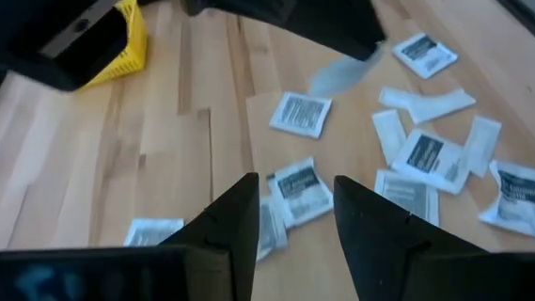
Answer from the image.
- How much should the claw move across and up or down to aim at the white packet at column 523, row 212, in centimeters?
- 18.1 cm right / 7.9 cm down.
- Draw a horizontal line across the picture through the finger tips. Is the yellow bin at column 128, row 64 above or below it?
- Above.
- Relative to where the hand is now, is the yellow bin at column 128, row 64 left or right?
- Left.
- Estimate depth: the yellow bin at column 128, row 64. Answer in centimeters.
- Roughly 41.8 cm.
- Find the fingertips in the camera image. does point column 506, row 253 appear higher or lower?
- Lower.
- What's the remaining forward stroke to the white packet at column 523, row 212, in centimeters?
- Roughly 10.0 cm.
